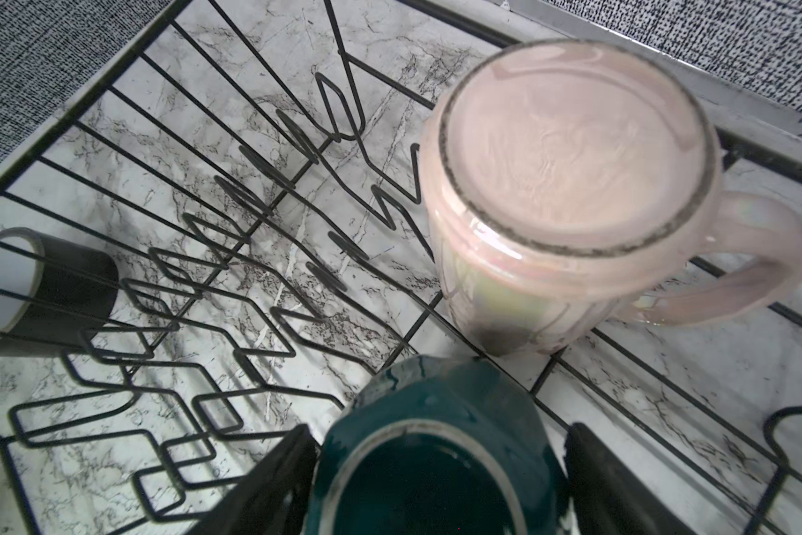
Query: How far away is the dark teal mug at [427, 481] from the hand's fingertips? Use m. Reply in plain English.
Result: About 0.024 meters straight-line.
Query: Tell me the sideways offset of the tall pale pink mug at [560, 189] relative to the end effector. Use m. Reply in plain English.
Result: 0.031 meters to the right to line up with the tall pale pink mug at [560, 189].
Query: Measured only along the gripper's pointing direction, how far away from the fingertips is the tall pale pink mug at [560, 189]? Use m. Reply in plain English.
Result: That'd be 0.018 meters.
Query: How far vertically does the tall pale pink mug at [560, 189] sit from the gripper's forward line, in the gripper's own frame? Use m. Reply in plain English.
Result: I'd say 0.068 meters up.
